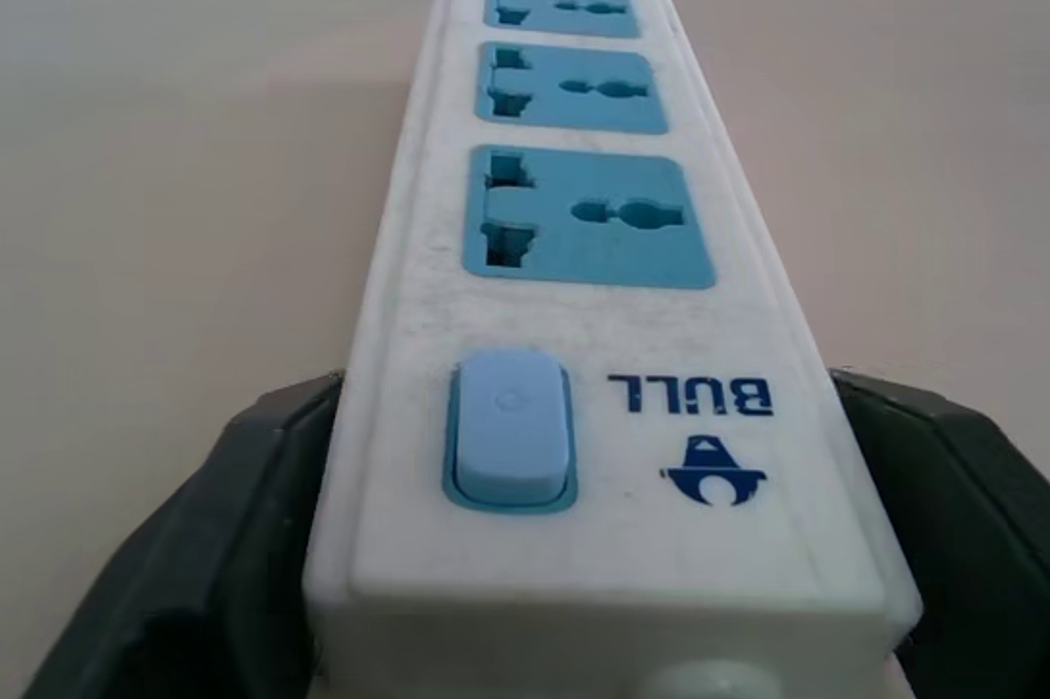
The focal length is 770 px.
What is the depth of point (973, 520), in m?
0.066
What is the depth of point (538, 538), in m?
0.067
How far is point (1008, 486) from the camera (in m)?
0.066
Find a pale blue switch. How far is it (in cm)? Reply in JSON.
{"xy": [513, 434], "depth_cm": 7.1}
